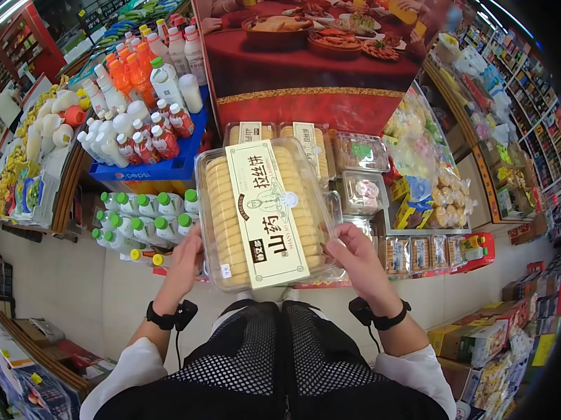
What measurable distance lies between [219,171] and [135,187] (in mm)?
683

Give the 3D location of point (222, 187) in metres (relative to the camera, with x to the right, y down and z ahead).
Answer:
(-0.098, -0.039, 0.355)

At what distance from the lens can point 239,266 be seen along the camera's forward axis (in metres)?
0.306

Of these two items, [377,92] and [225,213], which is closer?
[225,213]

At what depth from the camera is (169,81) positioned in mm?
549

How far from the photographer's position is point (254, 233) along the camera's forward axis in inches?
12.65

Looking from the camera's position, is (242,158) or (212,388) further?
(242,158)

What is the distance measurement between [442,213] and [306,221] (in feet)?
2.750

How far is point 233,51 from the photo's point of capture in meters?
0.513

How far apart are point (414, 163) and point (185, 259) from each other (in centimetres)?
85.8

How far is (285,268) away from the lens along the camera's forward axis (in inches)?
11.96

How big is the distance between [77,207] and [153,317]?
1596mm

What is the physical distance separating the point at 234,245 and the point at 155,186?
68.7cm

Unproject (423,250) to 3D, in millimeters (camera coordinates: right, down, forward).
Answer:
(633, 173, 783)

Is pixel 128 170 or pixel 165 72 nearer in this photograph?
pixel 165 72

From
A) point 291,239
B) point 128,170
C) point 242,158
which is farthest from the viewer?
point 128,170

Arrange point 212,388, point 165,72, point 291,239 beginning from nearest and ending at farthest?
point 212,388 → point 291,239 → point 165,72

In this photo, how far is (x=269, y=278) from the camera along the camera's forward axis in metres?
0.298

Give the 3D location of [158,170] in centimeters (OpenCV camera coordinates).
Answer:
(-40.8, -13.7, 63.8)

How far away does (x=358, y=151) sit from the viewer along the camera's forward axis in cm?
82.6

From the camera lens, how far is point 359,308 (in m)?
0.342

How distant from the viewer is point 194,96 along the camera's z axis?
25.22 inches

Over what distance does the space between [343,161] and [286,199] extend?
557 mm
